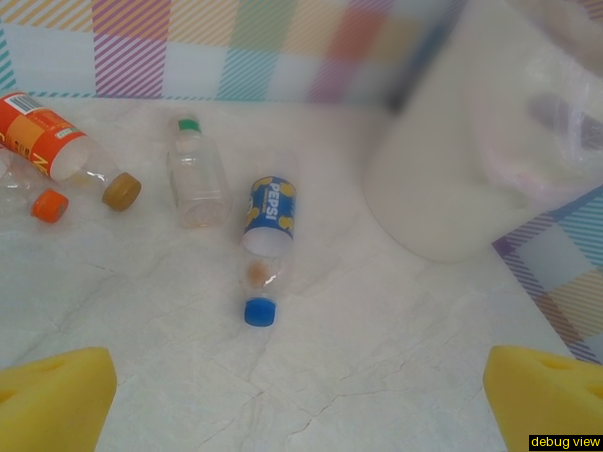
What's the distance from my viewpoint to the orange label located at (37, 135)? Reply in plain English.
The depth of the orange label located at (37, 135) is 14.1 inches.
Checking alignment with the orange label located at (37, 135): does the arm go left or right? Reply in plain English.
With the gripper as reference, the orange label located at (37, 135) sits to the left.
